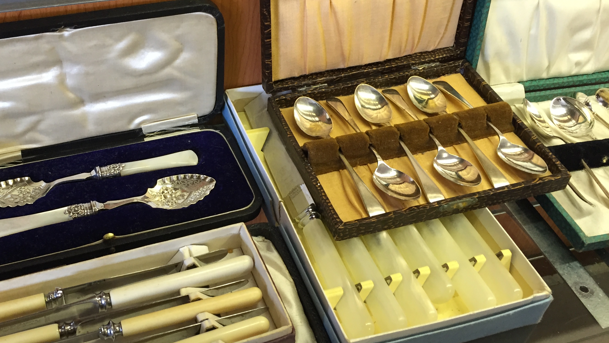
Which one is deeper in the image, the black hinged presentation case at pixel (x=69, y=132) or the cream cardboard box at pixel (x=390, y=340)?
=> black hinged presentation case
Estimate depth: the blue velvet lined case at pixel (x=69, y=159). Give it in millimeters. Just the number.
=> 487
So how long's the cream cardboard box at pixel (x=390, y=340) in millimeters? Just the number.
=> 207
